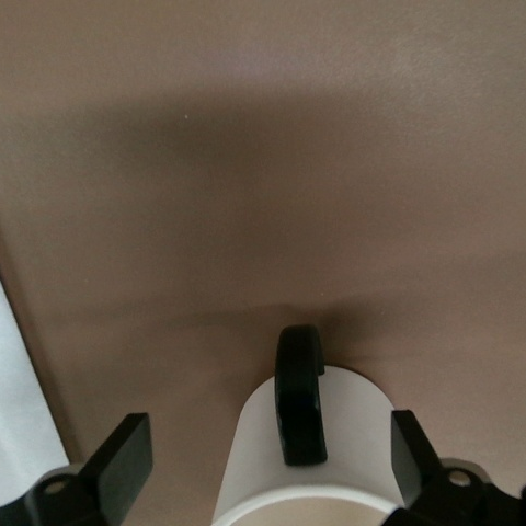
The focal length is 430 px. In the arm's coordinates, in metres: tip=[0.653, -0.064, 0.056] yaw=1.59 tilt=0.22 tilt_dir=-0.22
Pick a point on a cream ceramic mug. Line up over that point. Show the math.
Cream ceramic mug: pixel (307, 454)
Where the gripper would land: (271, 419)
Gap right in the picture ≈ 0.014 m
Gap up in the picture ≈ -0.003 m
Picture right, in the arm's axes = (cos(yaw), sin(yaw)) = (cos(1.59), sin(1.59)) = (-0.019, 1.000)
Picture up, in the arm's axes = (-sin(yaw), cos(yaw)) = (-1.000, -0.019)
Move = gap right × picture right + gap up × picture up = 0.014 × (-0.019, 1.000) + (-0.003) × (-1.000, -0.019) = (0.003, 0.014) m
New position = tip + move = (0.653, -0.064) + (0.003, 0.014) = (0.656, -0.050) m
Distance to move = √(0.003² + 0.014²) = 0.014 m
Already lined up (within 0.02 m)? 0.014 < 0.02, so yes
